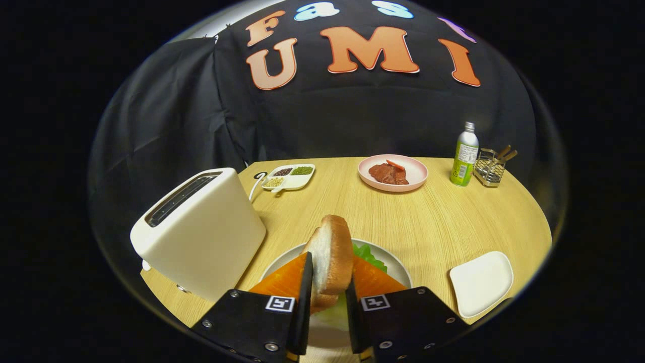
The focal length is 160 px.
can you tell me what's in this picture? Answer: a gripper is holding a piece of bread over a plate with some greens, with a white toaster, a pink plate of reddish food, a bottle and other dishes around it on a table.
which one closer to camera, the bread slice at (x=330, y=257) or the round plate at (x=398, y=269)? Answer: bread slice
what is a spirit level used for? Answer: checking if a surface is level
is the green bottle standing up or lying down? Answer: standing upright
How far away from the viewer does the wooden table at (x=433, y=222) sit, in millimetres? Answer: 278
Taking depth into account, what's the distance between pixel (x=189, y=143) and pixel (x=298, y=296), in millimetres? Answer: 976
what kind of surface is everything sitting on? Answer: it's all on a light wooden table with a rounded edge.
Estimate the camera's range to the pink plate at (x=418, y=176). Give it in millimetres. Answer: 437
